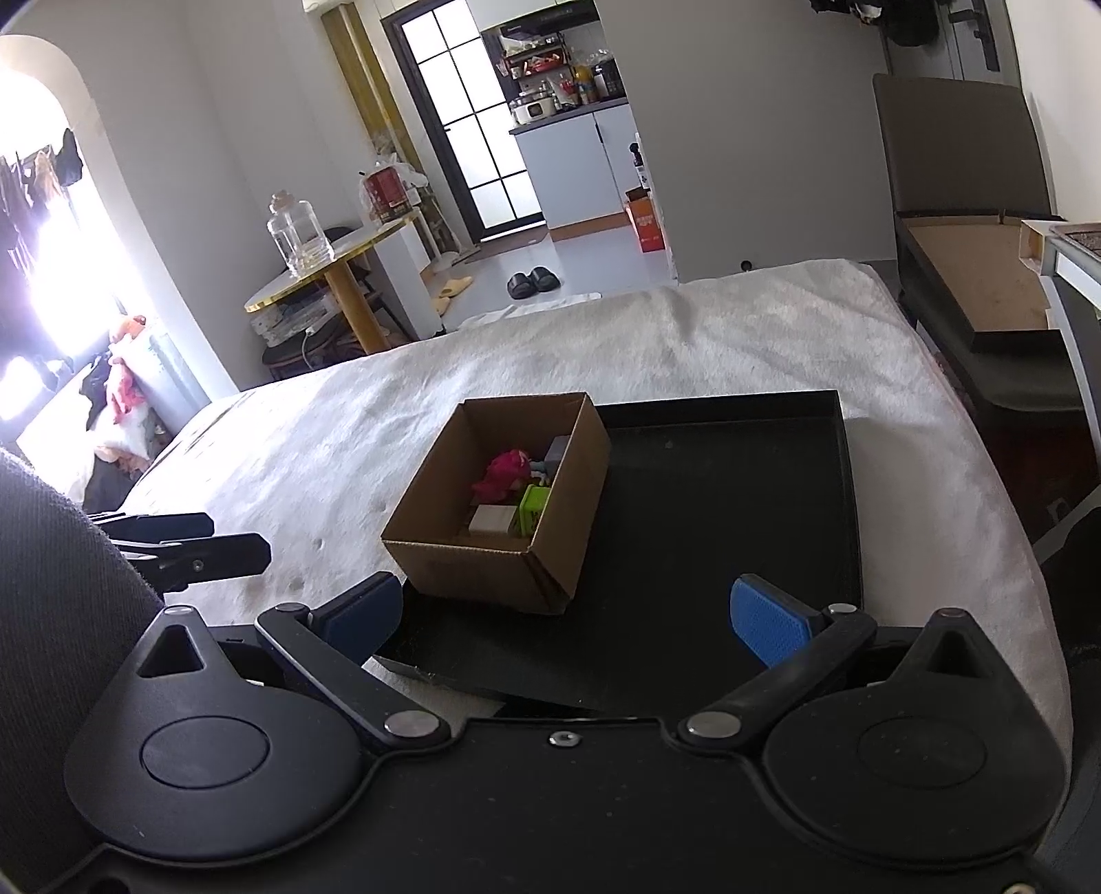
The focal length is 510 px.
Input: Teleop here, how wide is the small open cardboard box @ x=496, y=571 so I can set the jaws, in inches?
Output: around 6.7 in
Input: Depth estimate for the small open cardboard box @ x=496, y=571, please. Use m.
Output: around 0.373 m
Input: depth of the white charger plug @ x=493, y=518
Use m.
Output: around 0.487 m
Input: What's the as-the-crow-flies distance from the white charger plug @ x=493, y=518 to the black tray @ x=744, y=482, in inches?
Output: around 9.4 in
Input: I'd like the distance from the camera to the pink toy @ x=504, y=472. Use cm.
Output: around 48.9 cm
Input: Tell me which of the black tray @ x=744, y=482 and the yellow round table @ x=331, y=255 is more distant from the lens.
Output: the yellow round table
